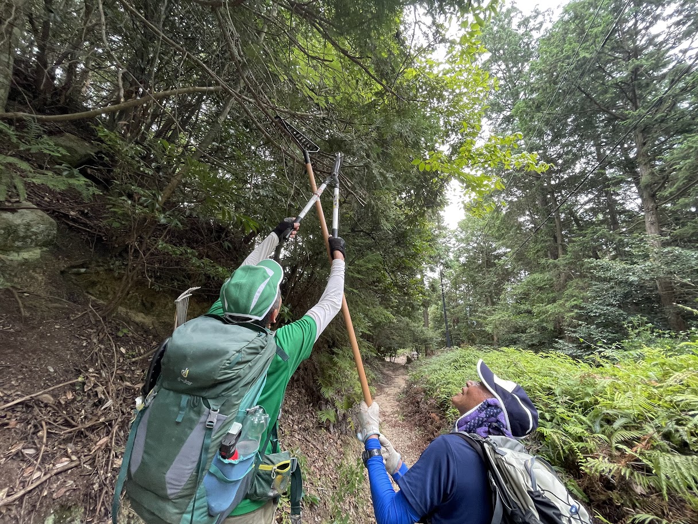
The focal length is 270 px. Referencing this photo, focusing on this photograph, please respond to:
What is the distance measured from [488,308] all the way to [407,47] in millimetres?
16591

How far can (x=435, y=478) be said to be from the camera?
1439 mm

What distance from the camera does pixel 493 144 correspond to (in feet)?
17.3

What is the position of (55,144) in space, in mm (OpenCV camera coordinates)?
(-4080, -1638, 3822)

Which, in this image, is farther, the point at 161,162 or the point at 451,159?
the point at 451,159

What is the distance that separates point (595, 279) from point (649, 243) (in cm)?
212

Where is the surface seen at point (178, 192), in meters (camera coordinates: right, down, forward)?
(-2.10, -0.86, 3.38)

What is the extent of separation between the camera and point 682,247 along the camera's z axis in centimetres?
1034

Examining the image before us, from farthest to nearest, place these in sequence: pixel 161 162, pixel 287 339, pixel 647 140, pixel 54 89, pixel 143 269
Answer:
1. pixel 647 140
2. pixel 54 89
3. pixel 143 269
4. pixel 161 162
5. pixel 287 339

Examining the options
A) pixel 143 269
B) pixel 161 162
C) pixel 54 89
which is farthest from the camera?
pixel 54 89

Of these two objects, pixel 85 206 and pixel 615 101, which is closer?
pixel 85 206

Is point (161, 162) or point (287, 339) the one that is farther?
point (161, 162)

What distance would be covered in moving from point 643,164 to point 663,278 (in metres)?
5.61

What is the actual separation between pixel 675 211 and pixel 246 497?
16827 millimetres

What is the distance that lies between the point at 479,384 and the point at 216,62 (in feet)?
15.9

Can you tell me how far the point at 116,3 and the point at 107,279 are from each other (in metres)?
3.59

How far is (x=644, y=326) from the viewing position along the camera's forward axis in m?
8.70

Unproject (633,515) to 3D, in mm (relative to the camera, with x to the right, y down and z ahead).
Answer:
(2767, 2458, 2666)

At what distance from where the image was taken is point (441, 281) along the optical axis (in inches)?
803

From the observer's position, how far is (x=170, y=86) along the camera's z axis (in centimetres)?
388

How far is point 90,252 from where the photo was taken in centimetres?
400

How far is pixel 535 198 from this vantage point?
621 inches

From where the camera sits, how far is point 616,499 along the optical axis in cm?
288
